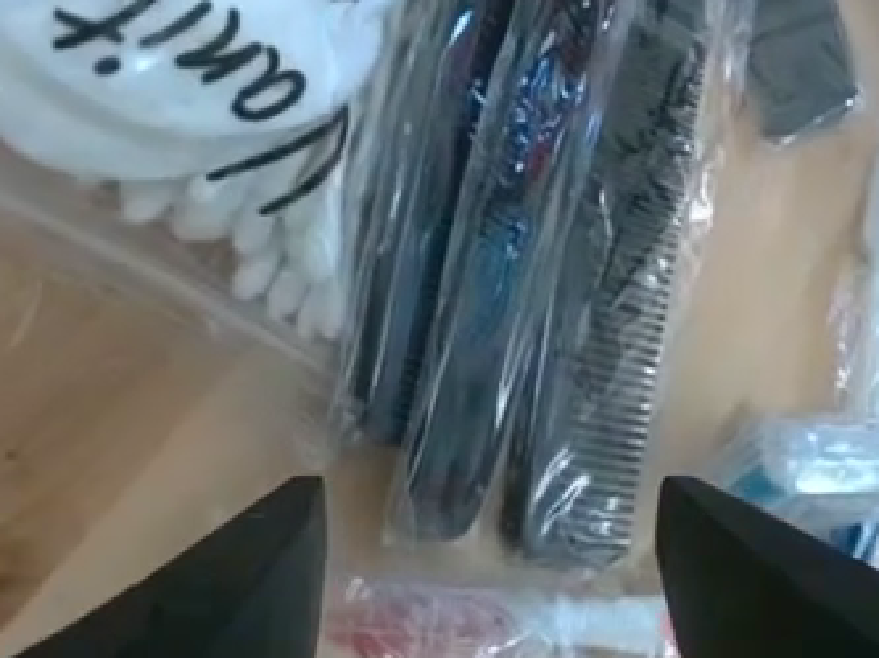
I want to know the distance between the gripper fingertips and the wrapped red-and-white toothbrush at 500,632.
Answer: The separation between the fingertips and the wrapped red-and-white toothbrush at 500,632 measures 52 millimeters.
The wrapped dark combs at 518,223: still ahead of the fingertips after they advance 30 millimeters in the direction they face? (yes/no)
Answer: yes
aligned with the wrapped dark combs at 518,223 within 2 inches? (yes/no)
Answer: yes
